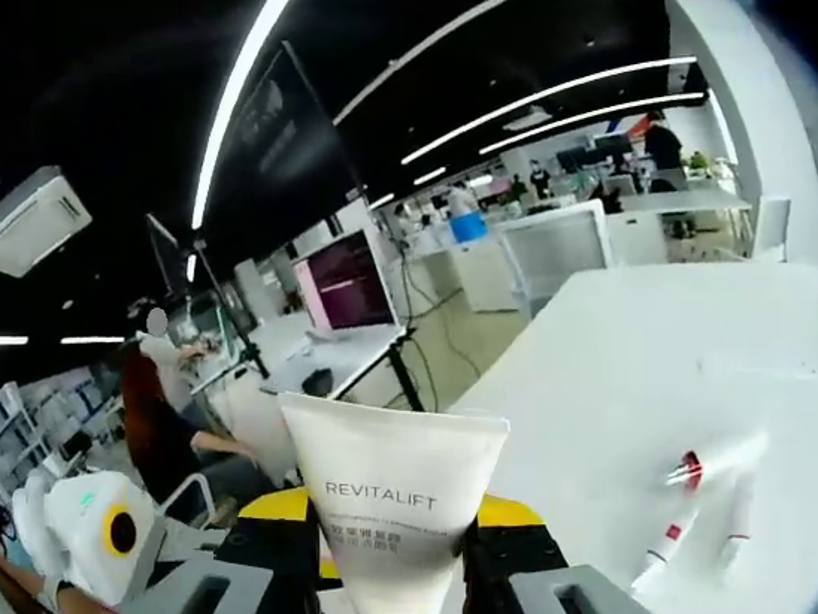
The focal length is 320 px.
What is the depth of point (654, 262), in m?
1.538
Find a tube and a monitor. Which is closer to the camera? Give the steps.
Tube: at (396, 481), depth ≈ 7.6 cm
Monitor: at (344, 289), depth ≈ 73.3 cm
Compare the depths: 7.6 < 73.3
Closer: tube
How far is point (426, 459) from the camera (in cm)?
7.4
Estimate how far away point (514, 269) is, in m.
1.166
